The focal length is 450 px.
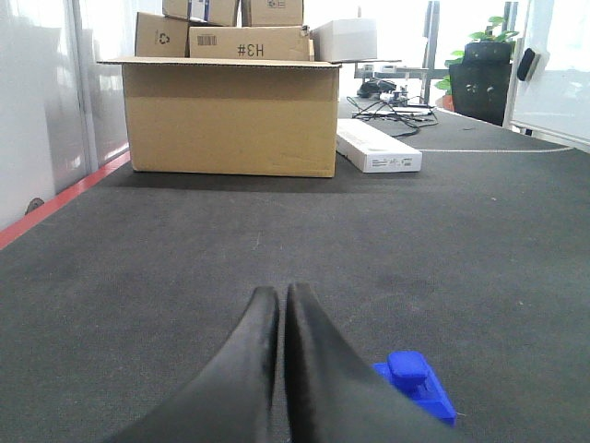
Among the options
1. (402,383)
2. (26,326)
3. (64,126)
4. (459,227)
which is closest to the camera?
(402,383)

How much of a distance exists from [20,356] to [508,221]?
70.2 centimetres

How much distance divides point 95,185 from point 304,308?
0.890m

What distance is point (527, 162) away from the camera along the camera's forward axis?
1.165 meters

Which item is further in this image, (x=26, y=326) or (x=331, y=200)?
(x=331, y=200)

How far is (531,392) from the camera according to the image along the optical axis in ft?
1.198

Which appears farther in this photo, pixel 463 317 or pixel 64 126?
pixel 64 126

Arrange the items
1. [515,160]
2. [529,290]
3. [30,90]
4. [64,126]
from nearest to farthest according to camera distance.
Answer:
[529,290]
[30,90]
[64,126]
[515,160]

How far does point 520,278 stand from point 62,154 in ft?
2.785

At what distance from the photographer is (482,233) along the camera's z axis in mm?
695

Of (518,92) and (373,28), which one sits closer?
(373,28)

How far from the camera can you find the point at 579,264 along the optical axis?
597mm

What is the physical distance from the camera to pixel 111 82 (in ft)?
3.962

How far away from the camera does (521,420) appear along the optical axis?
1.108ft

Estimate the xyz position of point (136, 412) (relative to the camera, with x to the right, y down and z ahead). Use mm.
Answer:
(-109, 156, 341)

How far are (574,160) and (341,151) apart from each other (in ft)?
1.996

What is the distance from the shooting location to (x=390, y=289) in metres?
0.523

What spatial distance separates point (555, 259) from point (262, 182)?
0.540 m

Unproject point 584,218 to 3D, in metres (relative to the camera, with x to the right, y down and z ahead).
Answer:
(0.504, 0.028, 0.770)

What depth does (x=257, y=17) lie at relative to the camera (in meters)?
0.940

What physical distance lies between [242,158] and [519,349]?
2.219ft

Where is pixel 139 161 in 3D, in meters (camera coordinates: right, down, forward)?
(-0.313, -0.088, 0.994)

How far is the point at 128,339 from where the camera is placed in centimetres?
42.5
